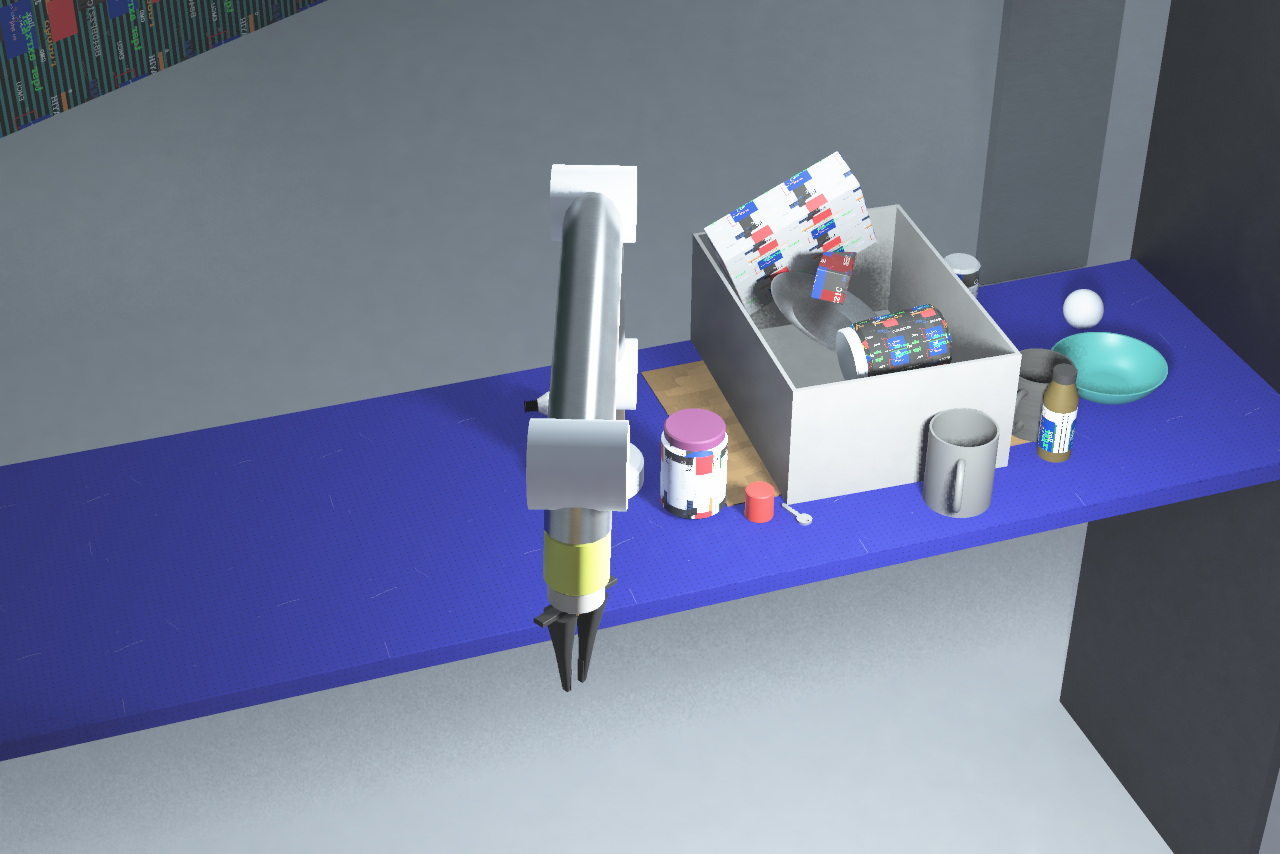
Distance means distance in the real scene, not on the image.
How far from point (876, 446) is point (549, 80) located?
10.675 feet

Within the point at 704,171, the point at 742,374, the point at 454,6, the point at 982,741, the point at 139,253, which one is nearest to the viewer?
the point at 742,374

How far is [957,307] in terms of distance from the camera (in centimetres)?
274.8

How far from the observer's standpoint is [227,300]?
4724mm

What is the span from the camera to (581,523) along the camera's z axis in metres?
2.004

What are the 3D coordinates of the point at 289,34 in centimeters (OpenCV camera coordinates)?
(-98.8, -110.6, 590.3)

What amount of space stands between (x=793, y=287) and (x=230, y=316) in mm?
2209

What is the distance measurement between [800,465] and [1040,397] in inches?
13.49

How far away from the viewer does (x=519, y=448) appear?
2.714 m

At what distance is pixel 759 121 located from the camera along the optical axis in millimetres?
5471

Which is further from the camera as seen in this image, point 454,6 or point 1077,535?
point 454,6

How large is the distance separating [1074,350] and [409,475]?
0.927m

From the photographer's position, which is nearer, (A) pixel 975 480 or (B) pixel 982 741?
(A) pixel 975 480

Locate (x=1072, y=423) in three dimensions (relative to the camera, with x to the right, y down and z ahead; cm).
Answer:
(55.0, -0.4, 266.6)

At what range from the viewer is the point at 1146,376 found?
2834 millimetres

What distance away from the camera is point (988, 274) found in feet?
15.678

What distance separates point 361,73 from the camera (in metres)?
5.697
